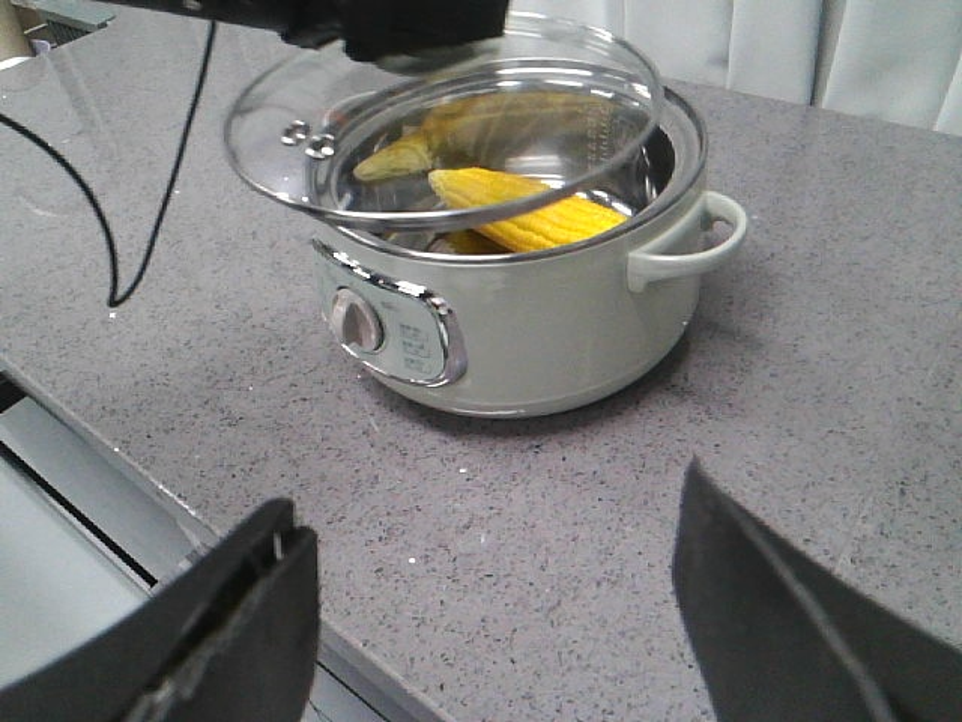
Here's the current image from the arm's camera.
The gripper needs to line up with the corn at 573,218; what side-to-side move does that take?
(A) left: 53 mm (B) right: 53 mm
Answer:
(B) right: 53 mm
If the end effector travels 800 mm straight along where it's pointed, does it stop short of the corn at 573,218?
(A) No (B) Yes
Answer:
(A) No
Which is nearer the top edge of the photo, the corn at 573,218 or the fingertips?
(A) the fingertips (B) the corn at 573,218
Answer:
(B) the corn at 573,218
